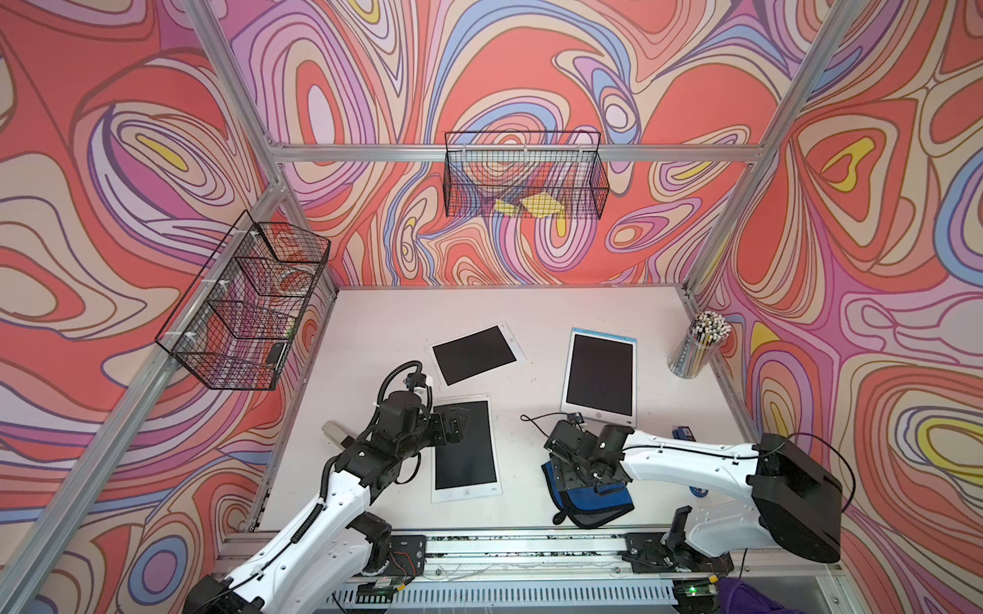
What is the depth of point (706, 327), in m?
0.892
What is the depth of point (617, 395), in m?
0.975
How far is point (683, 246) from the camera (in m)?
1.162
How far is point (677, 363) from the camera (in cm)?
100.2
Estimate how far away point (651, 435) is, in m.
0.575
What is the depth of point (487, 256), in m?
1.182
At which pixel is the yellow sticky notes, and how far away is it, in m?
(540, 205), 0.930 m
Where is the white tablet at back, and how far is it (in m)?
(481, 352), 1.073 m
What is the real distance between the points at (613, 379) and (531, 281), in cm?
43.5
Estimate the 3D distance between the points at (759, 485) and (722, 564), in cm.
42.9
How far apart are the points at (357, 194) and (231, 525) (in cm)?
82.4
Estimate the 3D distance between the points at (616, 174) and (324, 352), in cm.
95.4
